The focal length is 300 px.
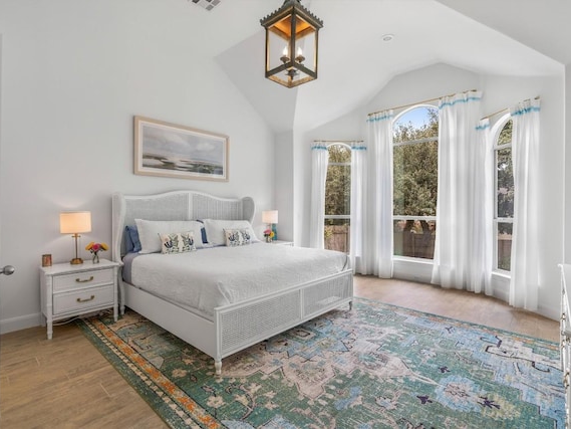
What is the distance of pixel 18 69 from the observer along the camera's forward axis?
2.92m

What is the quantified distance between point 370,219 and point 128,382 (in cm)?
440

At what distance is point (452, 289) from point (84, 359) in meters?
4.62

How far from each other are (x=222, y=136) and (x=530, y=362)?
446 centimetres

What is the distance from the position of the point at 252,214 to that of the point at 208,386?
3.14 meters

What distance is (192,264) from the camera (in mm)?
2728

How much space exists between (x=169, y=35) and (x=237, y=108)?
1.43 meters

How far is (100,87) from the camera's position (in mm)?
3469

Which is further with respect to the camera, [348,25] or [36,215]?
[348,25]

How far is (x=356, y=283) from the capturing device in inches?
191

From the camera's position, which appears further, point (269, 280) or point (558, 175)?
point (558, 175)

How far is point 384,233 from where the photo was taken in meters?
5.23

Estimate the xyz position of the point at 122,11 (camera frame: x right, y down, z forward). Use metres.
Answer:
(-1.89, -2.35, 3.44)

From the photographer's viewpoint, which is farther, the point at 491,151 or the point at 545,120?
the point at 491,151

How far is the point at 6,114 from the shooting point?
286cm

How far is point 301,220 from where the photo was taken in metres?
5.77

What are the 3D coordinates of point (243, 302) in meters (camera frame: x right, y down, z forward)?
(-0.33, 0.70, 2.36)

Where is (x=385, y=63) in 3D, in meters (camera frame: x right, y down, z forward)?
(1.55, -2.33, 4.70)

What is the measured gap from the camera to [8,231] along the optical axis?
289cm

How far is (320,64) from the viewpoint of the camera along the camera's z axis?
14.1 ft

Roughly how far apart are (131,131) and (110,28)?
117 centimetres

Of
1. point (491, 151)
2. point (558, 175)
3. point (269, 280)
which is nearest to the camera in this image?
point (269, 280)

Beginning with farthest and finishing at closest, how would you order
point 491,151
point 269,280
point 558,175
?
1. point 491,151
2. point 558,175
3. point 269,280
